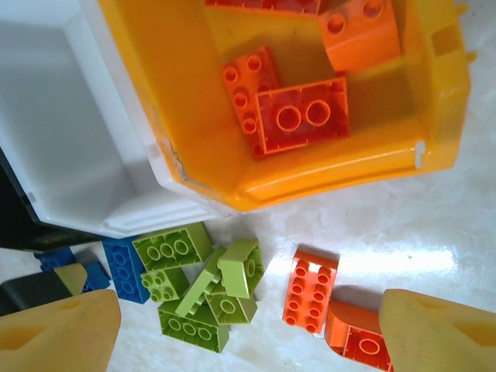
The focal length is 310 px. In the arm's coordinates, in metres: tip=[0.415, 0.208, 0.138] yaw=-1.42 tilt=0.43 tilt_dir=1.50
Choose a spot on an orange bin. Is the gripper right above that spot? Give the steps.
Orange bin: at (194, 93)
Where the gripper would land: (315, 199)
Error right in the picture ≈ -0.064 m
Error up in the picture ≈ 0.057 m
Picture right, in the arm's axes = (cos(yaw), sin(yaw)) = (cos(-1.42), sin(-1.42)) = (0.150, -0.989)
Picture up, in the arm's axes = (-sin(yaw), cos(yaw)) = (0.989, 0.150)
Move = error right × picture right + error up × picture up = -0.064 × (0.150, -0.989) + 0.057 × (0.989, 0.150) = (0.047, 0.072) m
Target = tip + move = (0.415, 0.208) + (0.047, 0.072) = (0.462, 0.280) m
Distance to move = √(0.047² + 0.072²) = 0.086 m
Lined up (within 0.02 m)? 0.086 ≥ 0.02, so no
